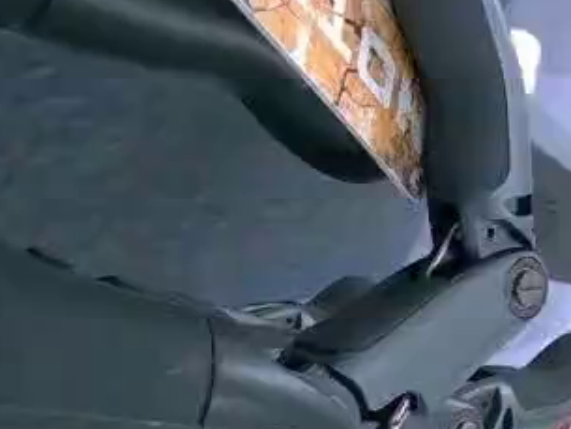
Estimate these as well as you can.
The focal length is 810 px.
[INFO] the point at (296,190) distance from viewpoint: 1.73 metres
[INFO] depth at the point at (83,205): 1.47 metres
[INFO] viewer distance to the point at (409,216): 2.02 metres
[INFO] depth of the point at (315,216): 1.81 metres
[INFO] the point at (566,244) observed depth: 1.24 metres
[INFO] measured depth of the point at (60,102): 1.33 metres
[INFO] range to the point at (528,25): 1.90 metres
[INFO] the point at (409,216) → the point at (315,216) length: 0.32 metres
